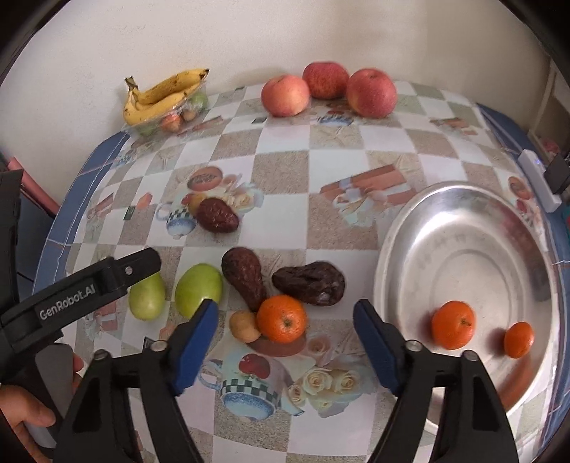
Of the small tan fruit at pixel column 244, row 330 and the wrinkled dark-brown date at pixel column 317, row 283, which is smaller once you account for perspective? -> the small tan fruit
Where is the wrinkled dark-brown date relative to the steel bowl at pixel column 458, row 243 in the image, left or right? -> left
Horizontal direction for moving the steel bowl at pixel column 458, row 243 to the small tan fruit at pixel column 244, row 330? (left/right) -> left
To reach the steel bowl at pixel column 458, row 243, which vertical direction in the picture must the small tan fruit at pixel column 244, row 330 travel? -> up
